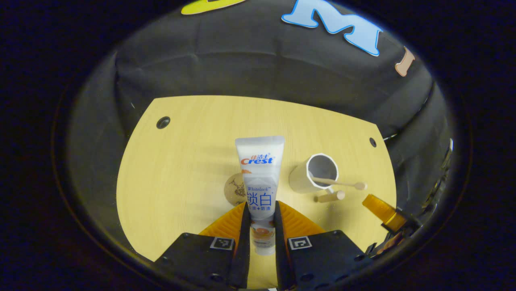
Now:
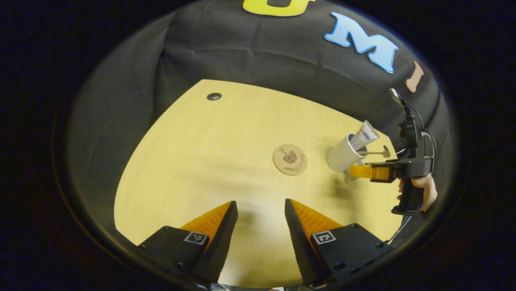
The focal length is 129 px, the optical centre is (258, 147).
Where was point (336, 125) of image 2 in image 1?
[307, 126]
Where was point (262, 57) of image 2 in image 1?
[207, 60]
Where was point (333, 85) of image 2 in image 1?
[301, 77]
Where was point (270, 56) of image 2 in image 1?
[216, 57]
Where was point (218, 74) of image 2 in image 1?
[168, 90]
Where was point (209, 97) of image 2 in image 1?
[158, 124]
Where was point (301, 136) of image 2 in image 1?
hidden
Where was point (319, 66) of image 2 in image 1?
[279, 56]
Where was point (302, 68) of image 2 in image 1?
[257, 63]
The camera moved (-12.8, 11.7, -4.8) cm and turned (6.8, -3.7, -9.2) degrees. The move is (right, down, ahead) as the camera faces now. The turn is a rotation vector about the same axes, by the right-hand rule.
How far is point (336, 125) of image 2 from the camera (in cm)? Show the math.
Same point in image 1: (307, 126)
Lens distortion: too large to triangulate
Estimated depth ~ 47.7 cm
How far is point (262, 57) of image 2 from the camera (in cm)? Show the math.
Same point in image 1: (207, 60)
Lens distortion: too large to triangulate
Estimated depth ~ 45.4 cm
